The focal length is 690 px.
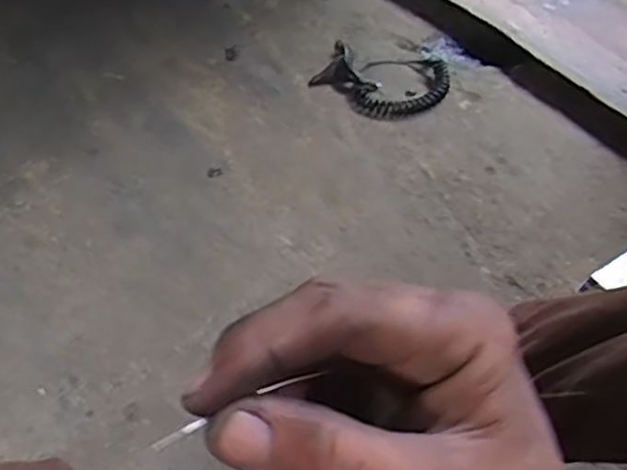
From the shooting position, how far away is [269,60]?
1.241 m

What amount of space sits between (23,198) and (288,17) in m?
0.659

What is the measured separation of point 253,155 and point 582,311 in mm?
593

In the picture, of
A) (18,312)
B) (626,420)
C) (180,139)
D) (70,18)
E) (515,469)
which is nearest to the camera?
(515,469)

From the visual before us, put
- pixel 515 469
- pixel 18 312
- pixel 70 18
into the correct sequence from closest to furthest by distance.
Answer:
pixel 515 469 → pixel 18 312 → pixel 70 18

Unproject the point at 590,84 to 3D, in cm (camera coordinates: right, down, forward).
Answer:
(47.6, -26.1, 125.4)

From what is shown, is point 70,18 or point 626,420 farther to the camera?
point 70,18

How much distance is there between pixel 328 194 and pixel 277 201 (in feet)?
0.267

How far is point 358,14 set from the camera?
4.544 feet

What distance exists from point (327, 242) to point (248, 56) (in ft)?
1.346

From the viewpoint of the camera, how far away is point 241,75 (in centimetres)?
119.4

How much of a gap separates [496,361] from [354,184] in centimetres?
91.8

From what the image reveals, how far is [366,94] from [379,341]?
106.6cm

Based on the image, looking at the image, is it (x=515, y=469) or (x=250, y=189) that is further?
(x=250, y=189)

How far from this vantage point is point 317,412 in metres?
0.182

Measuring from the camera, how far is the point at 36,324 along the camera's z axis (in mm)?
880

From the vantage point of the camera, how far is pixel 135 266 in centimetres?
95.5

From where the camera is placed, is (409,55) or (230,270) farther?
(409,55)

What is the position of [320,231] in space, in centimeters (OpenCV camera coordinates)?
(1.0, -0.5, 104.1)

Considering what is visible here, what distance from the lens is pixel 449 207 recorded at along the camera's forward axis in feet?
3.624

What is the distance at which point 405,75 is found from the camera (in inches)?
51.02

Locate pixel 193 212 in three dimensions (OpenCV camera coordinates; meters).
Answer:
(-0.182, -0.035, 1.031)

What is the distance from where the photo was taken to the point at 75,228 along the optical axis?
3.252 feet
